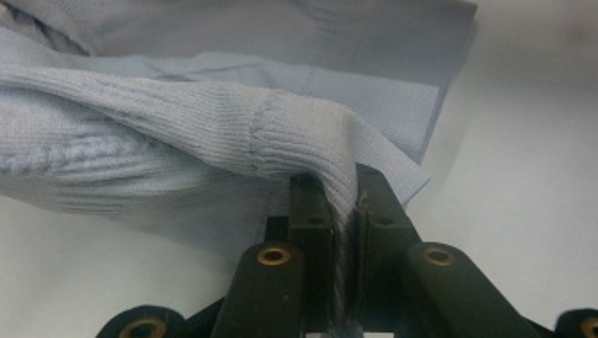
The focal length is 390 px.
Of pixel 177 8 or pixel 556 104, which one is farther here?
pixel 177 8

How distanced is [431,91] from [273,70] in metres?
0.088

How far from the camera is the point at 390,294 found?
80 millimetres

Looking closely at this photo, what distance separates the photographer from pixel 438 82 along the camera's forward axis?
222mm

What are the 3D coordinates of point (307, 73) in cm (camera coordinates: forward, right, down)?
(22.2, 0.4, -5.4)

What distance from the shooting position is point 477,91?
22.2cm

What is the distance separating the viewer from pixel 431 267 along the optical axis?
0.069 meters

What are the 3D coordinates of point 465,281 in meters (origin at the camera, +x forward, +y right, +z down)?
(0.065, 0.028, 0.019)

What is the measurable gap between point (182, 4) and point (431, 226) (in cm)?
21.1

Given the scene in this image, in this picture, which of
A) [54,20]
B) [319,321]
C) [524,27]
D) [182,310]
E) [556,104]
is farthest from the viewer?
[54,20]

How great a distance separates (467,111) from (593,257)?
0.093 metres

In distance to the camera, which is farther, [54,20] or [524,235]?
[54,20]

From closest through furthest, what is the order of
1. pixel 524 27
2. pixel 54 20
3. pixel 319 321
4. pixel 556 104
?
pixel 319 321
pixel 556 104
pixel 524 27
pixel 54 20

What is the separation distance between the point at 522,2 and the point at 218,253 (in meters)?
0.242

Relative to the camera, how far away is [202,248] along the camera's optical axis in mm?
195

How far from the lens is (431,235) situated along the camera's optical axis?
0.615 ft

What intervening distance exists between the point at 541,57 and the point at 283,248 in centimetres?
22.6

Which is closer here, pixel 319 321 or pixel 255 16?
pixel 319 321

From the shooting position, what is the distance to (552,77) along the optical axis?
8.72 inches

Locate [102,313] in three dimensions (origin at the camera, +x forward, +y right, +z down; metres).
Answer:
(0.185, -0.096, 0.071)

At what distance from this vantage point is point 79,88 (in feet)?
0.377

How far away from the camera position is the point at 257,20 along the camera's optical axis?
24.7cm

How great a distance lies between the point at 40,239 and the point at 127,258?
53mm
